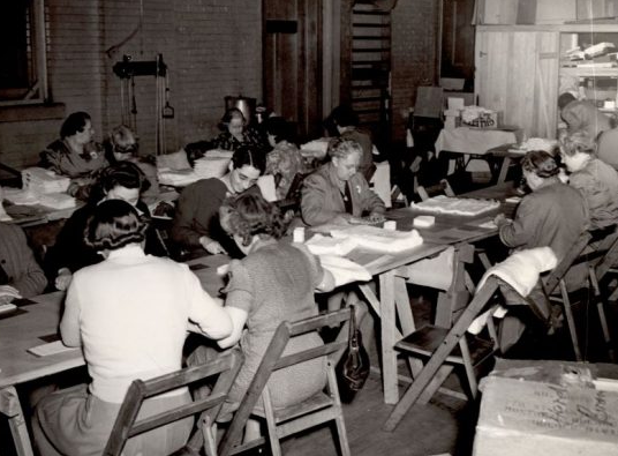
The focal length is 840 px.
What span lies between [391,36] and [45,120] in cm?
762

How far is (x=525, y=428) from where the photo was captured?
7.14ft

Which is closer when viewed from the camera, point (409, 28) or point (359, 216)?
point (359, 216)

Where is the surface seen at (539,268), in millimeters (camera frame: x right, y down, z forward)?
(1224, 215, 4481)

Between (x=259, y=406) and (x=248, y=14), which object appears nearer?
(x=259, y=406)

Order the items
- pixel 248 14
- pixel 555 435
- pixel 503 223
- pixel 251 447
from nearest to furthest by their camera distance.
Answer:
1. pixel 555 435
2. pixel 251 447
3. pixel 503 223
4. pixel 248 14

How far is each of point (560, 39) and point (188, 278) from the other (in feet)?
39.1

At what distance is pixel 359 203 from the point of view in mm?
6598

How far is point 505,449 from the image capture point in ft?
7.14

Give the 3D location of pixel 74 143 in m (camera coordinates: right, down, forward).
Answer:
(-2.32, -0.83, 8.22)

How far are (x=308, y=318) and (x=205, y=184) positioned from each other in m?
2.59

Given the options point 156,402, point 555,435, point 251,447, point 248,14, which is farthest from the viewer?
point 248,14

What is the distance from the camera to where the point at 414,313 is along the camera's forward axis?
712cm

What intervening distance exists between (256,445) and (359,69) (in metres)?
11.2

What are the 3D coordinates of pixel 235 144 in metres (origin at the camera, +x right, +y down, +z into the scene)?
(-0.82, -0.93, 9.35)

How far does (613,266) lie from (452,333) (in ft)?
10.4

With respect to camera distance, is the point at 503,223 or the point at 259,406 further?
the point at 503,223

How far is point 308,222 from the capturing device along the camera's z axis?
6220mm

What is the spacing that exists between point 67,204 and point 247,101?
15.7 feet

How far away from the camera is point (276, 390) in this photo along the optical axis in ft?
13.0

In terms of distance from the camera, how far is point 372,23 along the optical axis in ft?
48.4

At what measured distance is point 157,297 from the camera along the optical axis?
3332 millimetres

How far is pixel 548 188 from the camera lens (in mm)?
5748
